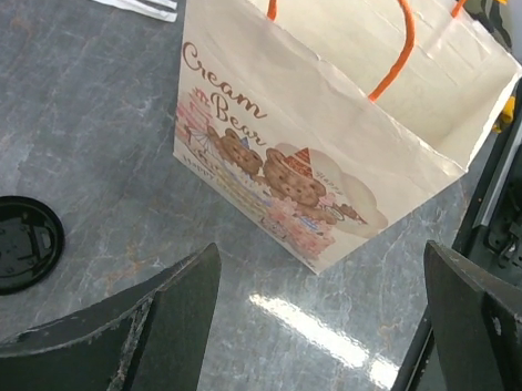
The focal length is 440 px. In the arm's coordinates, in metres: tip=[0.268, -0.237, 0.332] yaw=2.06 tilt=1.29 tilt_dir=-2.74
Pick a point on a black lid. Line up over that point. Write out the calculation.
Black lid: pixel (14, 236)
Spot straight below the gripper: (228, 339)
Offset right in the image ≈ -0.203 m
Offset up in the image ≈ 0.083 m
Image right, in the arm's axes = (cos(yaw), sin(yaw)) = (cos(2.06), sin(2.06)) = (-0.470, 0.883)
Image up, in the arm's axes = (-sin(yaw), cos(yaw)) = (-0.883, -0.470)
Move = offset right × image right + offset up × image up = -0.203 × (-0.470, 0.883) + 0.083 × (-0.883, -0.470) = (0.022, -0.218) m
New position = tip + move = (0.268, -0.237) + (0.022, -0.218) = (0.290, -0.455) m
Distance to move = √(0.022² + (-0.218)²) = 0.219 m
Lined up before moving (within 0.02 m)? 0.219 ≥ 0.02, so no
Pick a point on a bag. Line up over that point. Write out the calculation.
Bag: pixel (325, 162)
Spot straight below the gripper: (228, 339)
Offset right in the image ≈ 0.041 m
Offset up in the image ≈ 0.106 m
Image right, in the arm's axes = (cos(yaw), sin(yaw)) = (cos(2.06), sin(2.06)) = (-0.470, 0.883)
Image up, in the arm's axes = (-sin(yaw), cos(yaw)) = (-0.883, -0.470)
Move = offset right × image right + offset up × image up = 0.041 × (-0.470, 0.883) + 0.106 × (-0.883, -0.470) = (-0.113, -0.014) m
New position = tip + move = (0.268, -0.237) + (-0.113, -0.014) = (0.155, -0.251) m
Distance to move = √((-0.113)² + (-0.014)²) = 0.114 m
Lined up before moving (within 0.02 m)? 0.114 ≥ 0.02, so no
